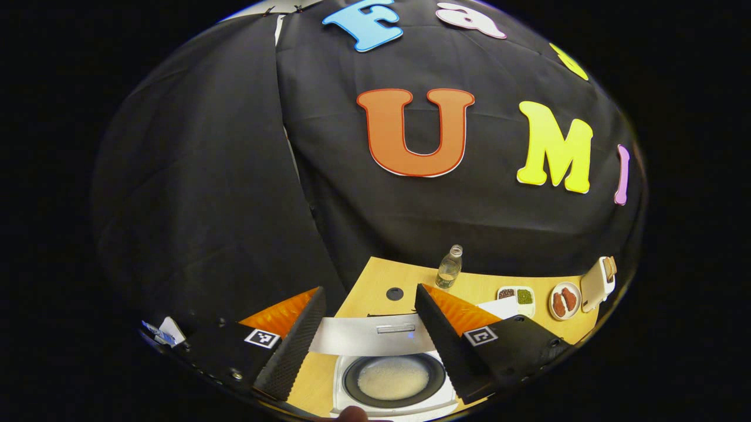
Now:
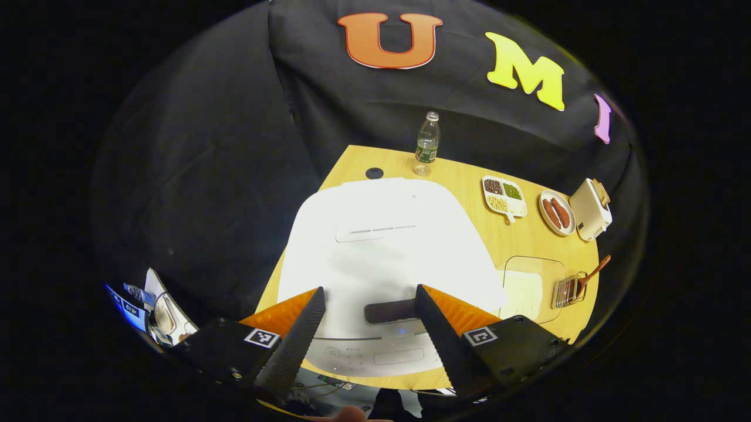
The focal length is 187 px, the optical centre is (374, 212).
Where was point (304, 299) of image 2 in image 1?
on the gripper
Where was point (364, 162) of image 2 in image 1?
[386, 279]
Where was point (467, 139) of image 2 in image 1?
[489, 248]
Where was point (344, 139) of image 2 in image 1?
[366, 250]
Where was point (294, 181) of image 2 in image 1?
[316, 277]
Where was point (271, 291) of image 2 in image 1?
[299, 388]
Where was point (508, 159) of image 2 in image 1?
[527, 257]
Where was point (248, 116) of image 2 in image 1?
[268, 217]
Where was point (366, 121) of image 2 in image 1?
[389, 235]
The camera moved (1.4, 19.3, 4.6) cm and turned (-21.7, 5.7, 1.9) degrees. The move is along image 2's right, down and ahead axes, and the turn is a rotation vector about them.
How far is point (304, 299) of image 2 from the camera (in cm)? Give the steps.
In image 1: it moves with the camera, so can't triangulate
Depth by eye: about 12.8 cm
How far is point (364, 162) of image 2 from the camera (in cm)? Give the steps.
In image 1: (386, 279)
Lens distortion: too large to triangulate
Depth by eye: about 56.1 cm
